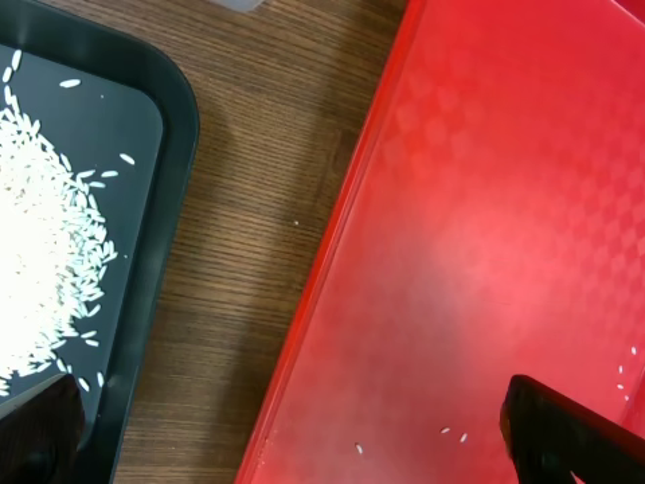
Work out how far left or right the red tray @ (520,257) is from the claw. Right: 13.2 centimetres
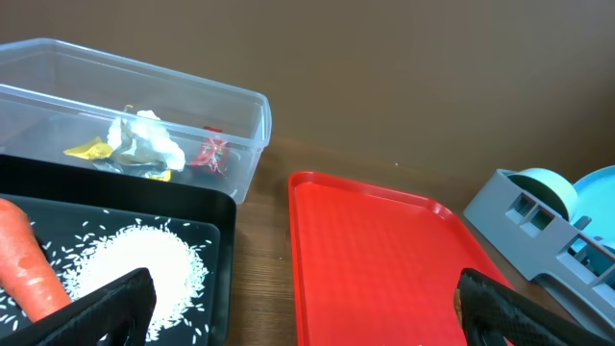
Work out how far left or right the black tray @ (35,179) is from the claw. Left: 26.4 centimetres
